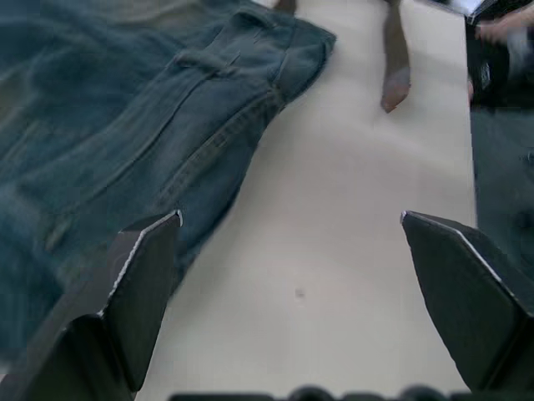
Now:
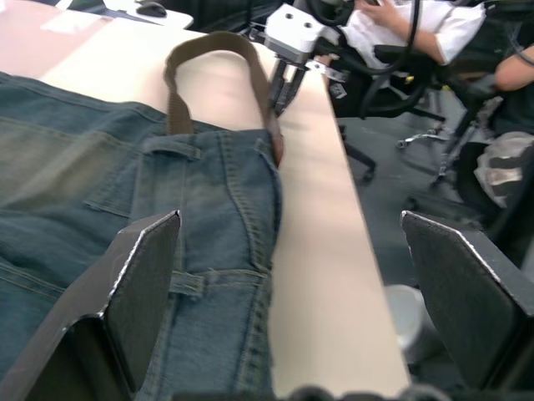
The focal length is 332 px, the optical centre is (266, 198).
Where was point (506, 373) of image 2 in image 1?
on the gripper
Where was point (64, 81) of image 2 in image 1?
out of view
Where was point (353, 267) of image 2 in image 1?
[450, 212]
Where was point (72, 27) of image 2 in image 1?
out of view
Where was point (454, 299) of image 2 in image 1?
on the gripper
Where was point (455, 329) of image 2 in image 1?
on the gripper
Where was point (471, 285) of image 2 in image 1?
on the gripper
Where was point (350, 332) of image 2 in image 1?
hidden
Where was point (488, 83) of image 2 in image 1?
out of view
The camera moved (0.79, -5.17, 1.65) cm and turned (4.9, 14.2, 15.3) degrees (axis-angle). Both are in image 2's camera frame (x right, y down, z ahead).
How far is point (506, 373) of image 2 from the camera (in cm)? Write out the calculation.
Match in image 1: it moves with the camera, so can't triangulate
Depth ≈ 6.2 cm
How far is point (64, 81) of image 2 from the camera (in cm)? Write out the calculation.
Match in image 1: out of view, so can't triangulate
Depth ≈ 41.0 cm
